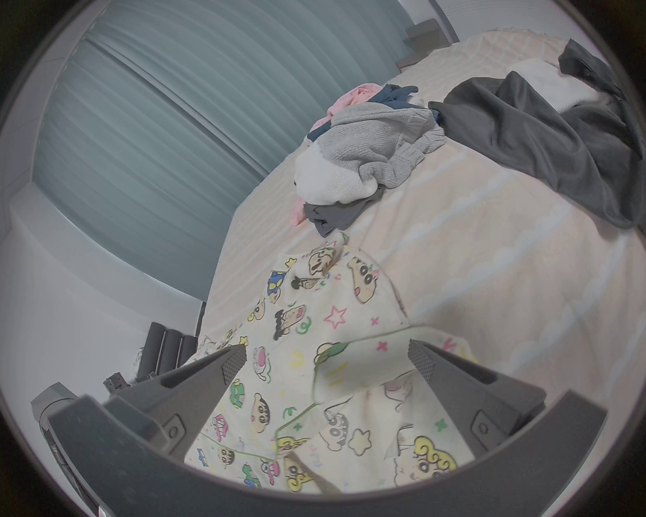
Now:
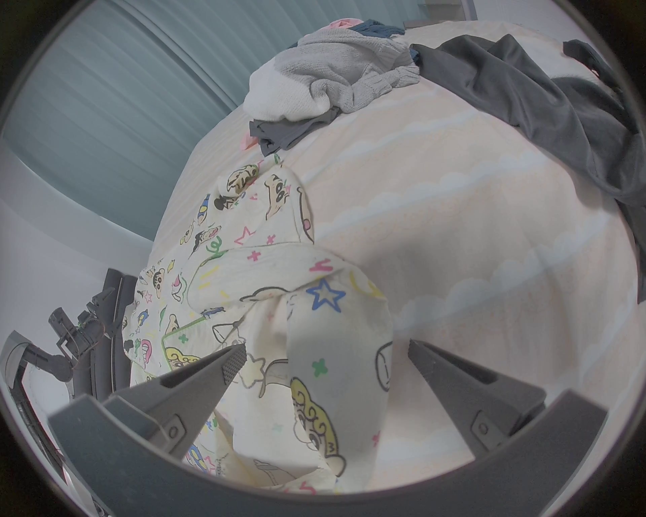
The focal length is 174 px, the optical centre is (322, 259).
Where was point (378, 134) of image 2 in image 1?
[430, 214]
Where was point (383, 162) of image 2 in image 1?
[442, 246]
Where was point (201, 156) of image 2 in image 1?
[245, 224]
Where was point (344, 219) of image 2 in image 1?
[422, 305]
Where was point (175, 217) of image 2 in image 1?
[231, 286]
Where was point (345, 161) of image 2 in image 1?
[408, 246]
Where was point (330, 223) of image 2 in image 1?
[410, 310]
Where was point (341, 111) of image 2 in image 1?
[386, 187]
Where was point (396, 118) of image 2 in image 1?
[440, 193]
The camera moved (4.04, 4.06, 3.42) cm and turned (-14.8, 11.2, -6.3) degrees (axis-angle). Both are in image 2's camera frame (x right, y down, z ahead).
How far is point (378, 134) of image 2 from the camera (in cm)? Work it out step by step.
Match in image 1: (430, 214)
Lens distortion: too large to triangulate
Depth ≈ 15.2 cm
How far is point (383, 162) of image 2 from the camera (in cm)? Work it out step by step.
Match in image 1: (442, 246)
Lens distortion: too large to triangulate
Depth ≈ 13.5 cm
